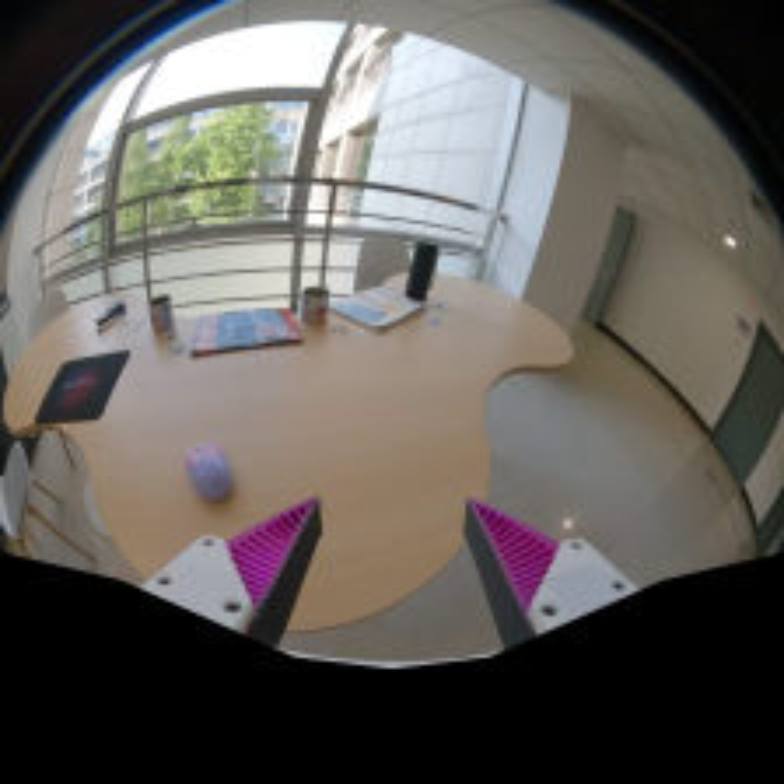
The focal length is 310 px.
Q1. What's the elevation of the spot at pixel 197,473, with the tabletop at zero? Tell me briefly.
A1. Relative to the tabletop, the height of the spot at pixel 197,473 is 0.035 m.

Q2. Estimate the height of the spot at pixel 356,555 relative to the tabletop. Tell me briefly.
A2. Relative to the tabletop, the height of the spot at pixel 356,555 is 0.000 m.

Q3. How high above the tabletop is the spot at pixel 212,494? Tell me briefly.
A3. Relative to the tabletop, the height of the spot at pixel 212,494 is 0.017 m.

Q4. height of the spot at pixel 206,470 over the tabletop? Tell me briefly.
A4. Relative to the tabletop, the height of the spot at pixel 206,470 is 0.038 m.

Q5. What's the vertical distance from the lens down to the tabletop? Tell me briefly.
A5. The lens's height over the tabletop is 0.369 m.

